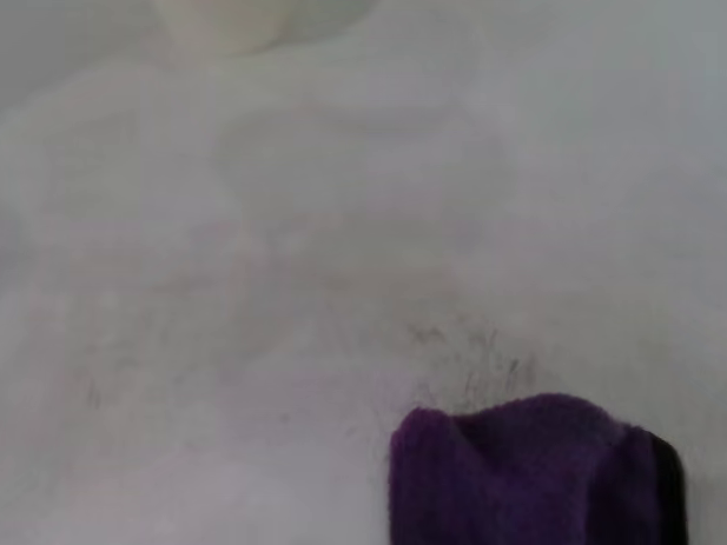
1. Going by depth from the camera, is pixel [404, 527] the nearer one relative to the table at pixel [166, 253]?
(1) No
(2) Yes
2
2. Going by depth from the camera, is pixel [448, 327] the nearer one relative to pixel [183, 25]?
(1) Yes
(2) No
1
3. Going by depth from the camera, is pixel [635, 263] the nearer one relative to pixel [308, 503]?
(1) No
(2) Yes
1
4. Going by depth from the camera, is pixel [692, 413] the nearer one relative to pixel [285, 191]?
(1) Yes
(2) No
1
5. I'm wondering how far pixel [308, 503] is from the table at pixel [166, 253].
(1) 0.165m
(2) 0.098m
2
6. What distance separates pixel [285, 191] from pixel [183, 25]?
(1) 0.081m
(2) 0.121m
1
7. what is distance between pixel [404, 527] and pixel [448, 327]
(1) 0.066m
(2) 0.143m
1
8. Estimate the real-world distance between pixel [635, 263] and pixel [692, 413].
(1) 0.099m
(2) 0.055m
2
